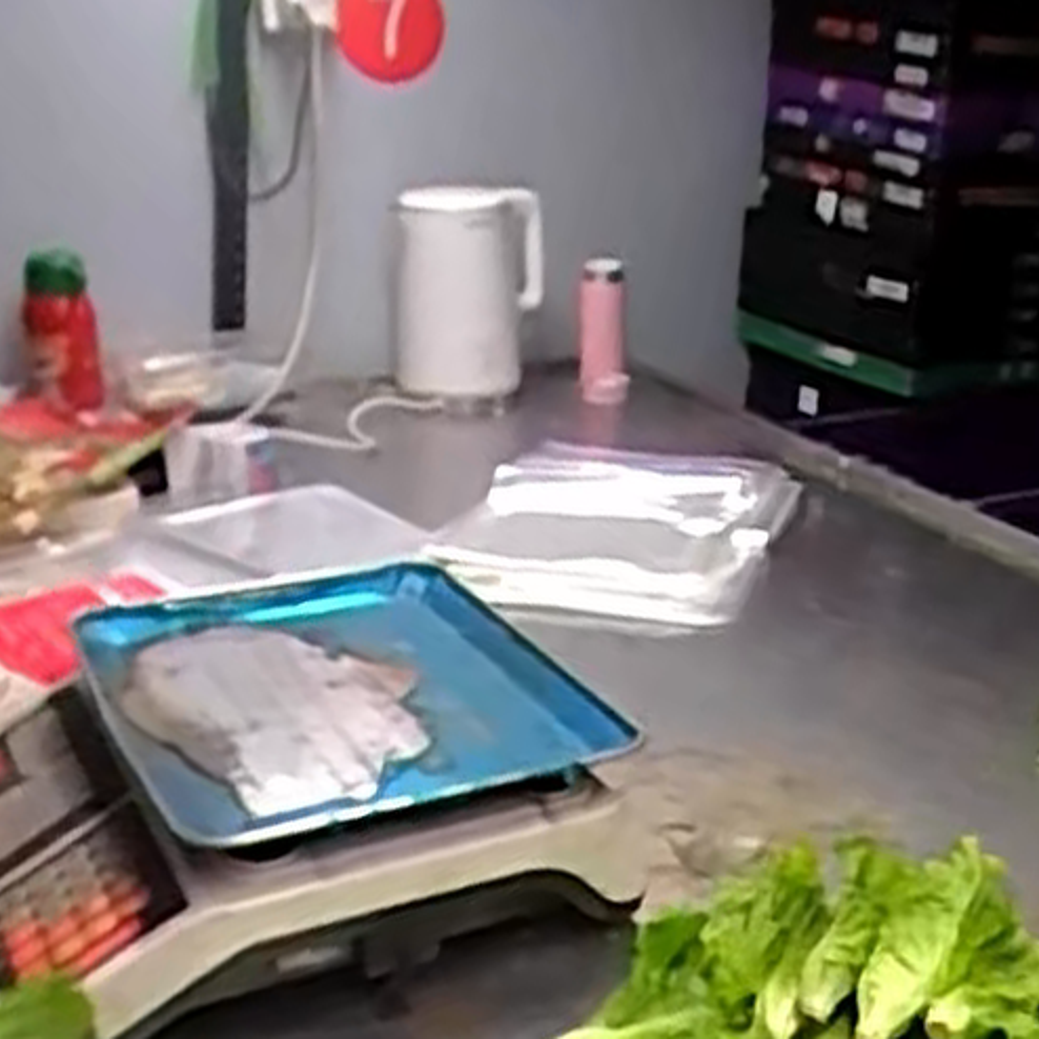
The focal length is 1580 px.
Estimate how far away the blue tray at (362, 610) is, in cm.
91.3
